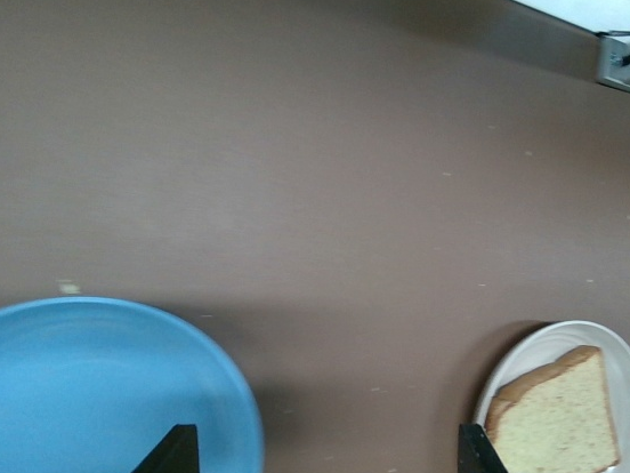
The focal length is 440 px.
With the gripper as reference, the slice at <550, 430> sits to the right.
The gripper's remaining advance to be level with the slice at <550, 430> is 208 millimetres.
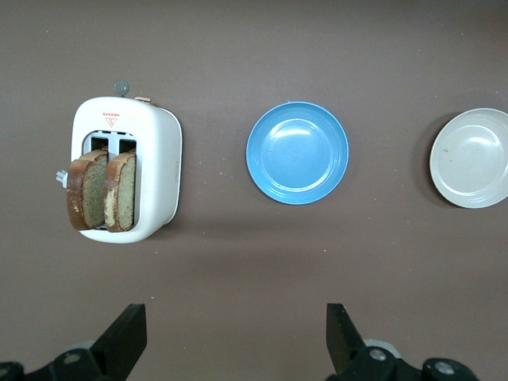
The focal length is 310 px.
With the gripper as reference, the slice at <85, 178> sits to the left.
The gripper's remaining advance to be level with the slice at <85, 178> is 237 millimetres.
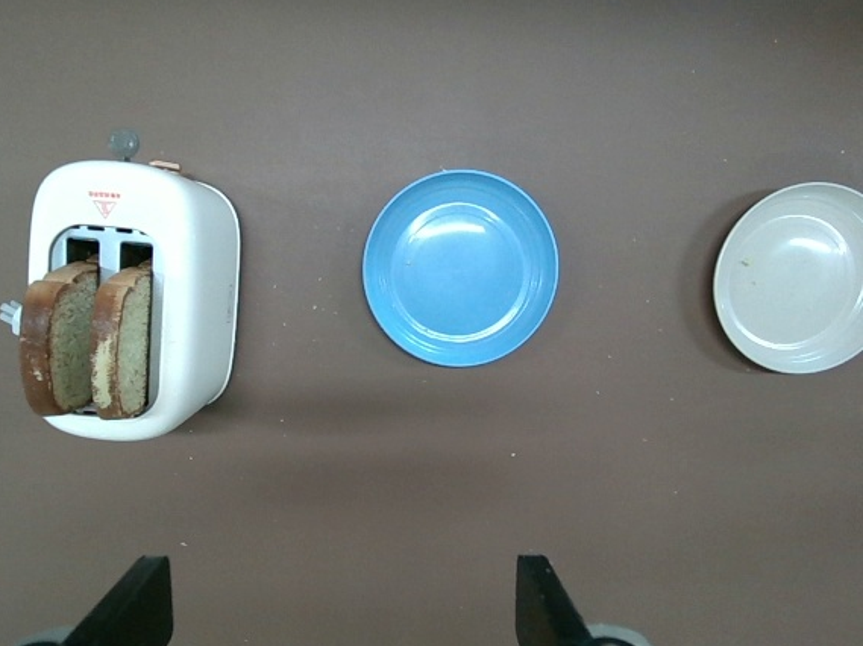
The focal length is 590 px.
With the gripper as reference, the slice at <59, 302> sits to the left.
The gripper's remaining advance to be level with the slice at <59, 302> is 243 millimetres.
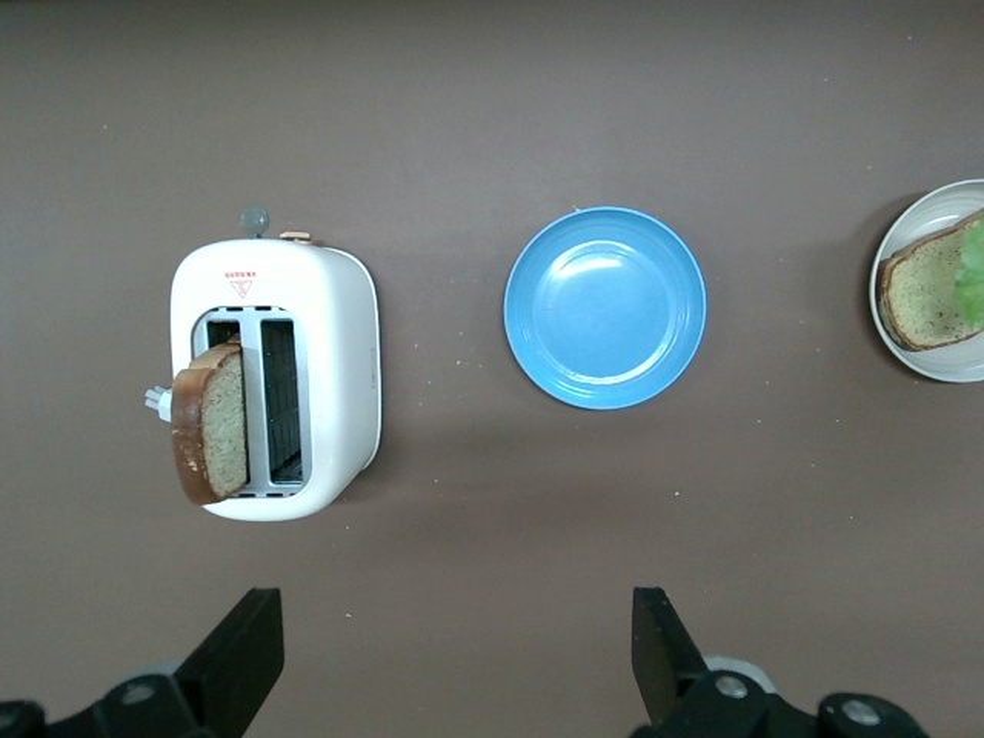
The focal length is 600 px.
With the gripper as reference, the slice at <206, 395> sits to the left.
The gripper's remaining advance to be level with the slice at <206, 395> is 235 millimetres.
